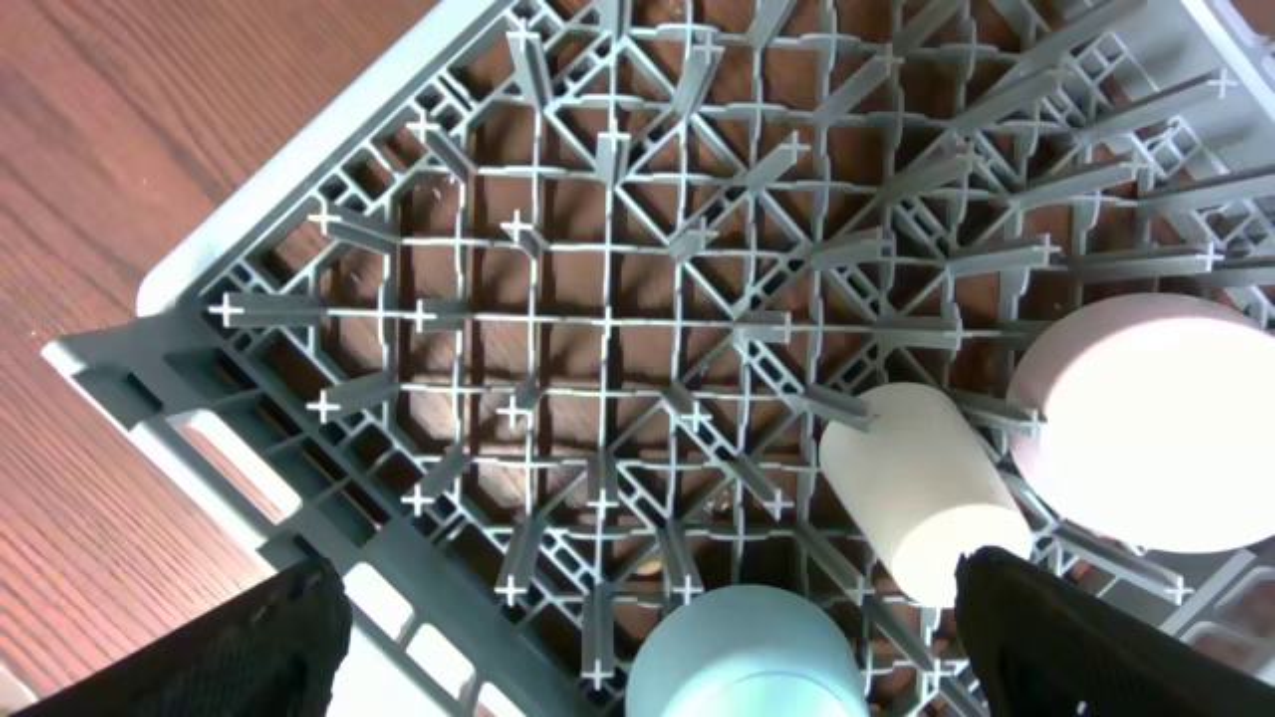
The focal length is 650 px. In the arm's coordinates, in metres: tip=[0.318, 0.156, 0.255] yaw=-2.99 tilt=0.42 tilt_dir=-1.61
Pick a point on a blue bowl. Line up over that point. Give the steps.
Blue bowl: pixel (748, 654)
Where the gripper would land: (599, 404)
Gap right in the image ≈ 0.064 m
Gap up in the image ≈ -0.101 m
Image right, in the arm's axes = (cos(yaw), sin(yaw)) = (cos(-2.99), sin(-2.99)) = (-0.989, -0.151)
Image up, in the arm's axes = (-sin(yaw), cos(yaw)) = (0.151, -0.989)
Move = gap right · image right + gap up · image up = 0.064 · (-0.989, -0.151) + (-0.101) · (0.151, -0.989) = (-0.079, 0.090) m
New position = tip + move = (0.318, 0.156) + (-0.079, 0.090) = (0.239, 0.246) m
Distance to move = √((-0.079)² + 0.090²) = 0.120 m
Already lined up (within 0.02 m)? 0.120 ≥ 0.02, so no
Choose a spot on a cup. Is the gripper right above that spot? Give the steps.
Cup: pixel (921, 494)
Where the gripper would land: (599, 404)
Gap right in the image ≈ 0.130 m
Gap up in the image ≈ -0.028 m
Image right, in the arm's axes = (cos(yaw), sin(yaw)) = (cos(-2.99), sin(-2.99)) = (-0.989, -0.151)
Image up, in the arm's axes = (-sin(yaw), cos(yaw)) = (0.151, -0.989)
Move = gap right · image right + gap up · image up = 0.130 · (-0.989, -0.151) + (-0.028) · (0.151, -0.989) = (-0.133, 0.008) m
New position = tip + move = (0.318, 0.156) + (-0.133, 0.008) = (0.185, 0.164) m
Distance to move = √((-0.133)² + 0.008²) = 0.133 m
Lined up (within 0.02 m)? 0.133 ≥ 0.02, so no
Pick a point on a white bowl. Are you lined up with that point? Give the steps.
White bowl: pixel (1154, 423)
Where the gripper would land: (599, 404)
Gap right in the image ≈ 0.231 m
Gap up in the image ≈ 0.002 m
Image right, in the arm's axes = (cos(yaw), sin(yaw)) = (cos(-2.99), sin(-2.99)) = (-0.989, -0.151)
Image up, in the arm's axes = (-sin(yaw), cos(yaw)) = (0.151, -0.989)
Move = gap right · image right + gap up · image up = 0.231 · (-0.989, -0.151) + 0.002 · (0.151, -0.989) = (-0.228, -0.037) m
New position = tip + move = (0.318, 0.156) + (-0.228, -0.037) = (0.090, 0.119) m
Distance to move = √((-0.228)² + (-0.037)²) = 0.231 m
Lined up (within 0.02 m)? 0.231 ≥ 0.02, so no
